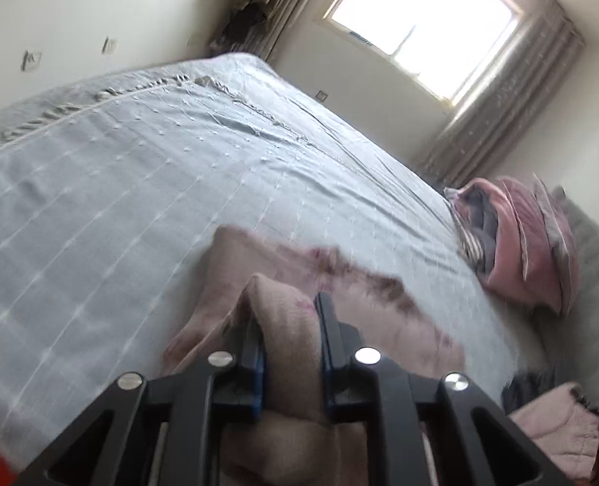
How much more remote from the camera is the spot at pixel (x=428, y=232) than the spot at pixel (x=206, y=130) in inches? Answer: 16.5 in
What's the z-distance of the light blue bedspread @ (x=111, y=194) from the camera in inches? Answer: 14.2 in
the camera and the spot at pixel (x=474, y=88) less than 40 in apart? Reply YES or NO. Answer: NO
How far apart are the spot at pixel (x=474, y=88) and the light blue bedspread @ (x=111, y=194) in real space, point to point in inches? Answer: 105.0 in
